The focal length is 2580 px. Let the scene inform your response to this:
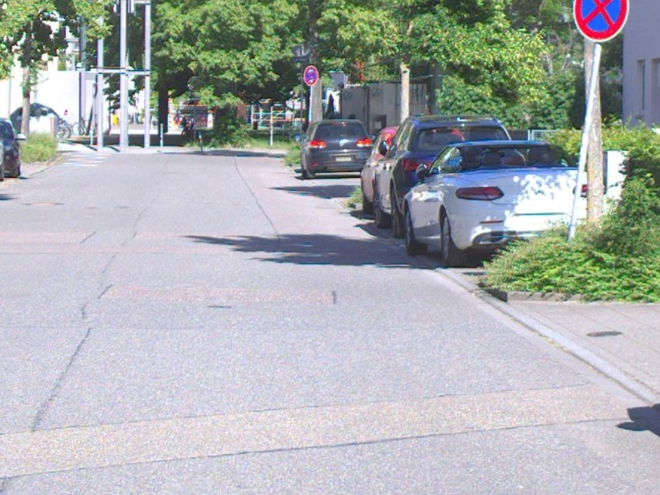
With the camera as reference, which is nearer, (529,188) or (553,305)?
(553,305)

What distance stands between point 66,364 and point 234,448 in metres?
4.48

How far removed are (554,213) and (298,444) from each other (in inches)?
601

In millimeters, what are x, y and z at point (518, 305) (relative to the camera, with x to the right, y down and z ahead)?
(1670, 511, 22991)

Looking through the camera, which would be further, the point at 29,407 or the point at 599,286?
the point at 599,286

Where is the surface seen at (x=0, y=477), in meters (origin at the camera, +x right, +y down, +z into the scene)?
(-1.45, 1.00, 11.33)

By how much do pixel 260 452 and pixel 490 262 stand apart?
669 inches

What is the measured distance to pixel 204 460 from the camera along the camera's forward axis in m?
11.8

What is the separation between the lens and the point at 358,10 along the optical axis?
77.9m

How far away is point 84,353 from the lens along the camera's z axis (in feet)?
57.2

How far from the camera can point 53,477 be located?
11275 millimetres

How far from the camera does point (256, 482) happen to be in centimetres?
1130

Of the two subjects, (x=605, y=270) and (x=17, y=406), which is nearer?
(x=17, y=406)

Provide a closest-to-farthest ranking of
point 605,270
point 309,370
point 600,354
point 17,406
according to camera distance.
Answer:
point 17,406
point 309,370
point 600,354
point 605,270

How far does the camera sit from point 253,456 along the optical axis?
1213 cm

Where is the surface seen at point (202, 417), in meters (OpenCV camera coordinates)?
(-0.68, 0.91, 13.88)

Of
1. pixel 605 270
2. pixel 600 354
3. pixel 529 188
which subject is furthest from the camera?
pixel 529 188

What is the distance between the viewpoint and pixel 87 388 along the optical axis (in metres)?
15.2

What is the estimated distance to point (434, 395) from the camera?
597 inches

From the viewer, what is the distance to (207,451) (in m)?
12.2

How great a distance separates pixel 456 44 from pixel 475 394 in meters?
30.9

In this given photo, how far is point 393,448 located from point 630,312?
9144mm

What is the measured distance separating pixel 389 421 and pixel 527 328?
7.07 metres
